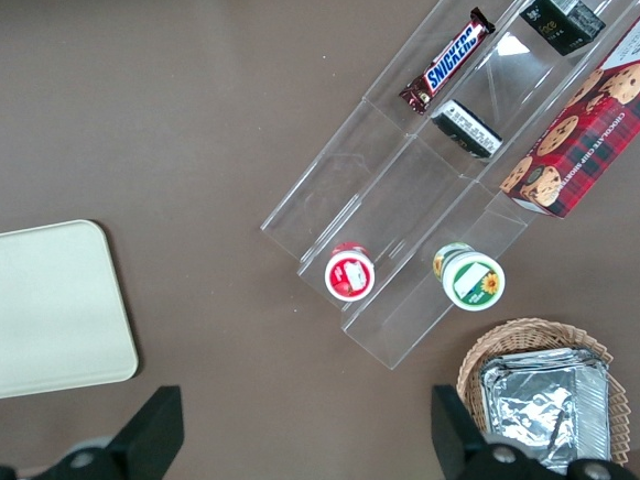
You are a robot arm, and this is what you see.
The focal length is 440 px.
What distance separates the tan basket near (530, 336) from the camera? (in millimeters) Format: JSON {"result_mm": 615}
Compute the depth of pixel (362, 468) in camera coordinates. (in millimeters) Format: JSON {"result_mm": 691}
If you stretched a string from the tan basket near (530, 336) straight to pixel (561, 397), how long would it be? (in millimeters) Format: JSON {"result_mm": 88}
For this image, determine the depth of pixel (259, 309). (in millimeters) Format: JSON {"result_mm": 658}
distance from camera to pixel (557, 271)? (in millimeters) Format: JSON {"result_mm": 610}
Which is farther away in this picture, pixel (561, 397) or pixel (357, 434)? Format: JSON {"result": "pixel (357, 434)"}
